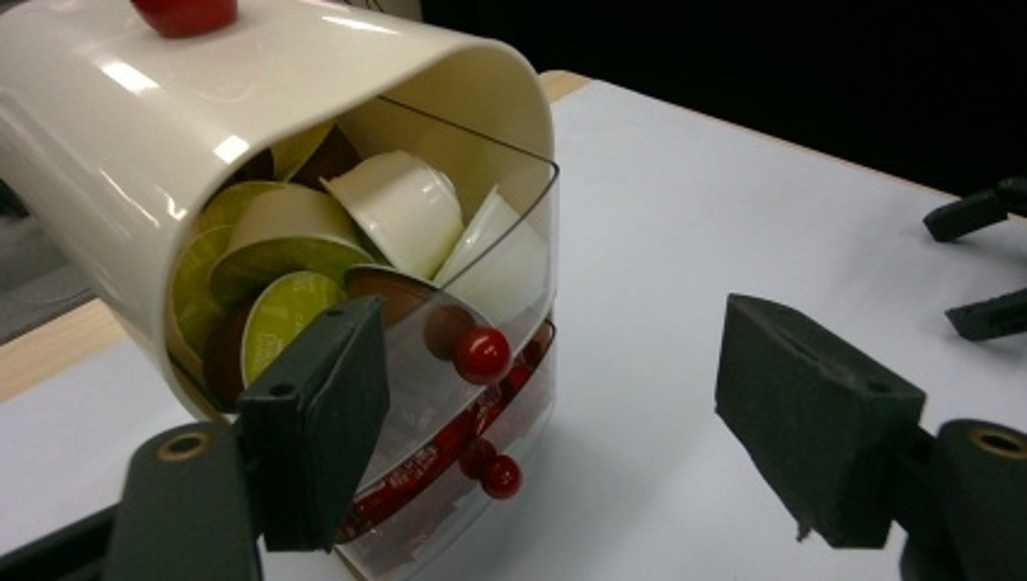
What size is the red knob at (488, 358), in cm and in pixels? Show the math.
Real size: about 1.7 cm
Opposite edges: (458, 343), (510, 369)
Size in pixels = sqrt((510 - 458)^2 + (369 - 343)^2) = 58 px
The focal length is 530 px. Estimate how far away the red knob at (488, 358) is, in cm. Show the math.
Distance = focal length * real size / size in pixels = 530 * 1.7 / 58 = 15.5 cm
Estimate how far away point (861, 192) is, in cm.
41.7
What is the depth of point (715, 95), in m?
0.816
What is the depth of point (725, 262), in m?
0.370
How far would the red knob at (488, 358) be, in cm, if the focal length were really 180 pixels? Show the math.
Distance = focal length * real size / size in pixels = 180 * 1.7 / 58 = 5.3 cm
